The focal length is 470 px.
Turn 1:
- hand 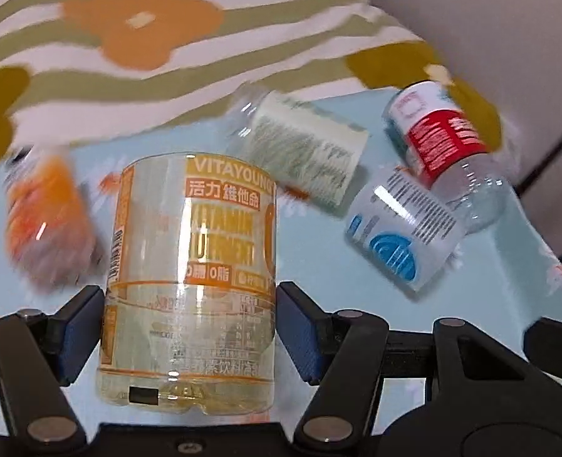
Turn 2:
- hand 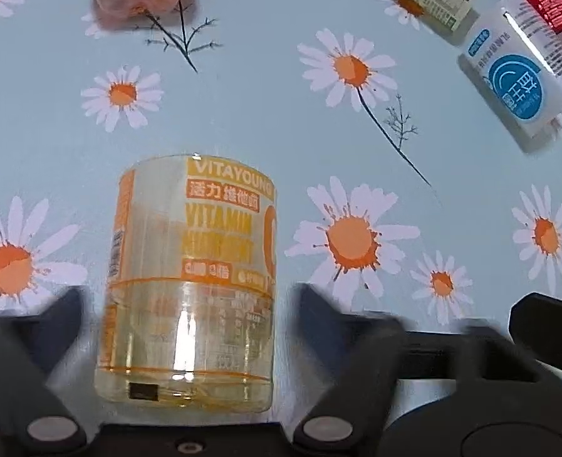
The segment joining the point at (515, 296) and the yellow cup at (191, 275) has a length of 190 millimetres.
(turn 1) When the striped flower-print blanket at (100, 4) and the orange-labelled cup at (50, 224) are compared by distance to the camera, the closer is the orange-labelled cup.
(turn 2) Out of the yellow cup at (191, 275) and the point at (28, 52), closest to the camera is the yellow cup at (191, 275).
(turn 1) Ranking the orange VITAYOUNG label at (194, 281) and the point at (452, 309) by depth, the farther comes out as the point at (452, 309).
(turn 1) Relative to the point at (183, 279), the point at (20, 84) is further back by 468 millimetres.
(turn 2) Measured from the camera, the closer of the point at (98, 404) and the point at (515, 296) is the point at (98, 404).
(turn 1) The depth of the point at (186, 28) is 769 millimetres.
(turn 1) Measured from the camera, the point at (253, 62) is 719 millimetres away.
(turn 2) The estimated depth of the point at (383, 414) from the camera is 70 millimetres.
